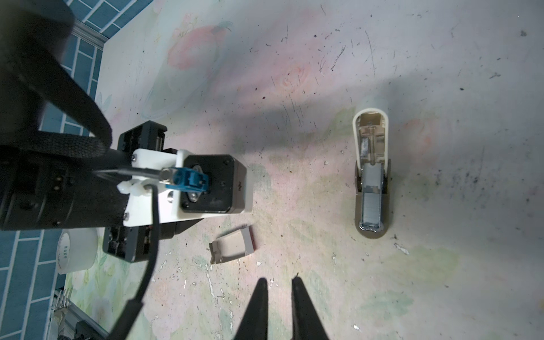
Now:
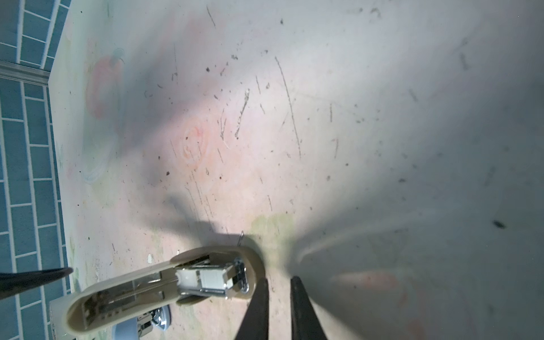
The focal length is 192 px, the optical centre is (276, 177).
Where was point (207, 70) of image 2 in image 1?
[315, 36]
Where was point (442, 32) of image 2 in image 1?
[445, 25]
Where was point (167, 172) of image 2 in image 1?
[263, 97]
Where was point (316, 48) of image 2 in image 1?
[390, 27]
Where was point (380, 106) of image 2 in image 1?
[418, 51]
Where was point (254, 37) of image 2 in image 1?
[352, 21]
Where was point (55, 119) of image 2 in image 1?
[107, 74]
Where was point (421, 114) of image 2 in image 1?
[435, 53]
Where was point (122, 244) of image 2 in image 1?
hidden
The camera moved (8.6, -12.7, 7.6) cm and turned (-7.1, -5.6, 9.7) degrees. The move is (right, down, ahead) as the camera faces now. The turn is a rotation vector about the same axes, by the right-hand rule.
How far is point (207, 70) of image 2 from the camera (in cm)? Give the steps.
In image 1: (315, 36)
Lens distortion: small, but non-square pixels can throw off triangulation
Estimated depth ≈ 13.3 cm
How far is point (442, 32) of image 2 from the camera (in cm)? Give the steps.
In image 1: (445, 25)
Lens distortion: small, but non-square pixels can throw off triangulation
Estimated depth ≈ 6.3 cm
